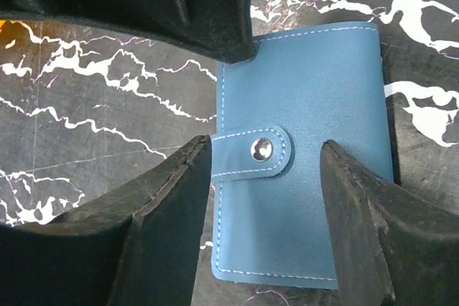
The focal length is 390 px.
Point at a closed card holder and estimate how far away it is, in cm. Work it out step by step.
Pixel: (301, 105)
Opposite edges: (300, 28), (303, 286)
Size in pixels = sqrt((303 - 300)**2 + (286 - 28)**2) = 258 px
Physical size ~ 10.3 cm
Distance from the camera = focal length * physical size / size in pixels = 390 * 10.3 / 258 = 15.6 cm
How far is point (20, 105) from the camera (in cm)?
26.8
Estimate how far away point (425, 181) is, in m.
0.155
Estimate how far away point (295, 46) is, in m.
0.164
